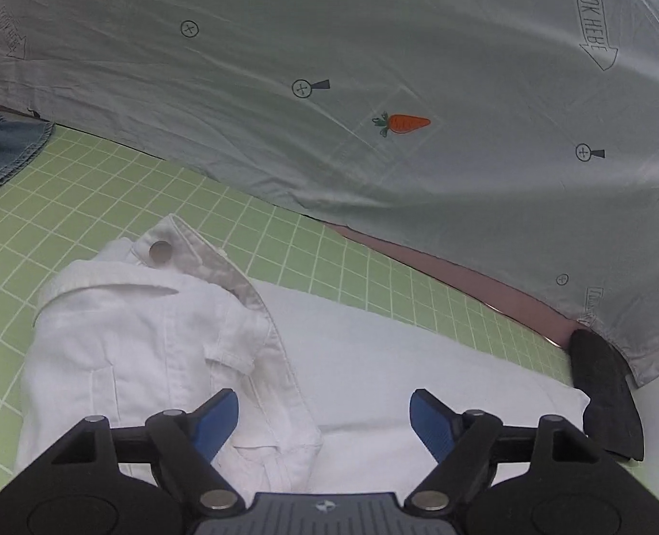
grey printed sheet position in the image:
<372, 105>
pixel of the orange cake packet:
Orange cake packet not found.
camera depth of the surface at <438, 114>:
0.44 m.
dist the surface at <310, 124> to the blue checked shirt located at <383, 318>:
Blue checked shirt not visible.
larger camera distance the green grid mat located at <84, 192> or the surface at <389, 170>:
The surface at <389, 170>.
